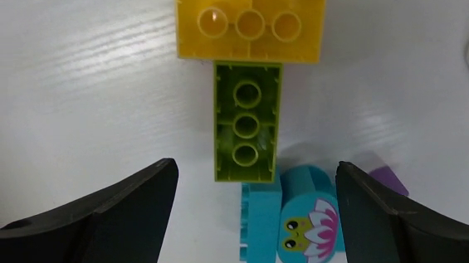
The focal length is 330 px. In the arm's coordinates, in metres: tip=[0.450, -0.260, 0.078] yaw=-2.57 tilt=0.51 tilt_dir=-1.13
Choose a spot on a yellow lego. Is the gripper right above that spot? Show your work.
Yellow lego: pixel (255, 24)
Going straight down, the gripper lands at: (251, 150)
Error right in the image ~ 0.002 m
Error up in the image ~ 0.062 m
Image right, in the arm's axes = (cos(yaw), sin(yaw)) = (cos(-2.57), sin(-2.57)) = (-0.841, -0.541)
Image up, in the arm's axes = (-sin(yaw), cos(yaw)) = (0.541, -0.841)
Move = error right * image right + error up * image up = 0.002 * (-0.841, -0.541) + 0.062 * (0.541, -0.841) = (0.032, -0.053) m
Target = tip + move = (0.450, -0.260) + (0.032, -0.053) = (0.482, -0.313) m
Length of the move = sqrt(0.032**2 + (-0.053)**2) = 0.062 m
Lined up (within 0.02 m)? 0.062 >= 0.02, so no
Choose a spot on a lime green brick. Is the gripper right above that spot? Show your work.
Lime green brick: pixel (246, 87)
Going straight down, the gripper lands at: (251, 150)
Error right in the image ~ -0.003 m
Error up in the image ~ 0.033 m
Image right, in the arm's axes = (cos(yaw), sin(yaw)) = (cos(-2.57), sin(-2.57)) = (-0.841, -0.541)
Image up, in the arm's axes = (-sin(yaw), cos(yaw)) = (0.541, -0.841)
Move = error right * image right + error up * image up = -0.003 * (-0.841, -0.541) + 0.033 * (0.541, -0.841) = (0.020, -0.026) m
Target = tip + move = (0.450, -0.260) + (0.020, -0.026) = (0.470, -0.286) m
Length of the move = sqrt(0.020**2 + (-0.026)**2) = 0.033 m
Lined up (within 0.02 m)? 0.033 >= 0.02, so no
